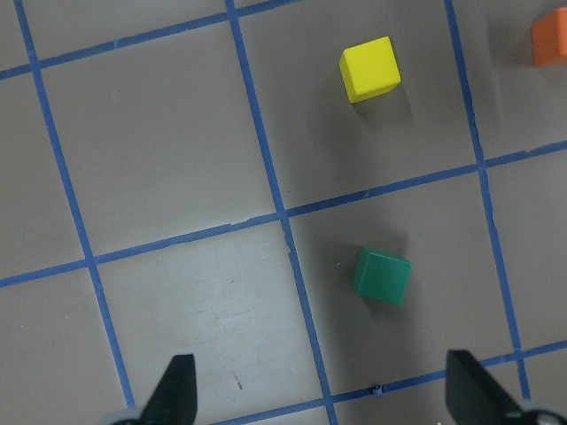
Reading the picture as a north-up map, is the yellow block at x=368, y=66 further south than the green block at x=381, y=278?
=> No.
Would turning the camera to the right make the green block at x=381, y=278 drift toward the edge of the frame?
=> No.
